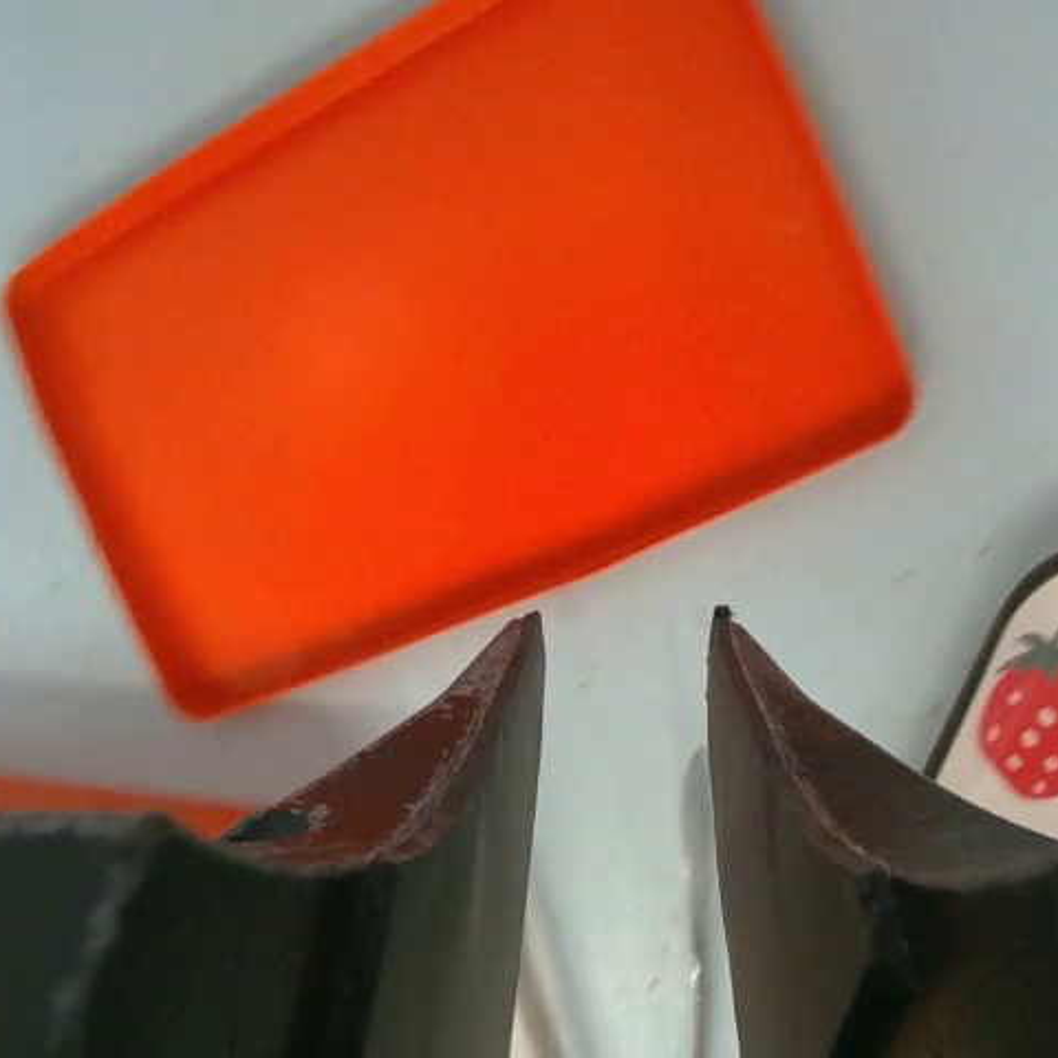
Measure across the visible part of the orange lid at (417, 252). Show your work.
Physical size ≈ 20.4 cm
Edges: (337, 66), (559, 580)
Size in pixels = sqrt((559 - 337)^2 + (580 - 66)^2) = 560 px
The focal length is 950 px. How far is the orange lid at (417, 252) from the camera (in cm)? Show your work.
Depth = focal length * physical size / size in pixels = 950 * 20.4 / 560 = 34.6 cm
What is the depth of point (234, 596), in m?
0.388
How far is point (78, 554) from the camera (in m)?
0.405
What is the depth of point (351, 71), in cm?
34.3
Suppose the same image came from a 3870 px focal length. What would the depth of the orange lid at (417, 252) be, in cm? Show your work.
Depth = focal length * physical size / size in pixels = 3870 * 20.4 / 560 = 141.0 cm
